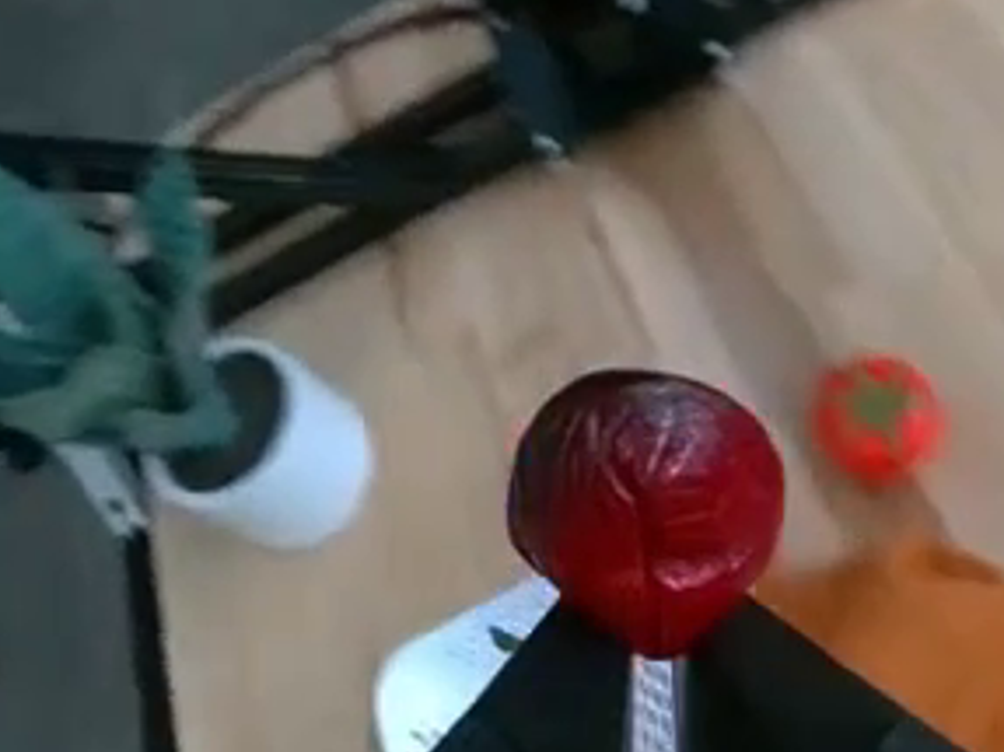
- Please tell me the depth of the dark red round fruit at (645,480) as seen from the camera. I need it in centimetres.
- About 9.3 centimetres.
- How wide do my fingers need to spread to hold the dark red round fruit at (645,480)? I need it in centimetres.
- My estimate is 2.3 centimetres.
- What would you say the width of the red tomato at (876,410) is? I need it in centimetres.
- roughly 5.6 centimetres
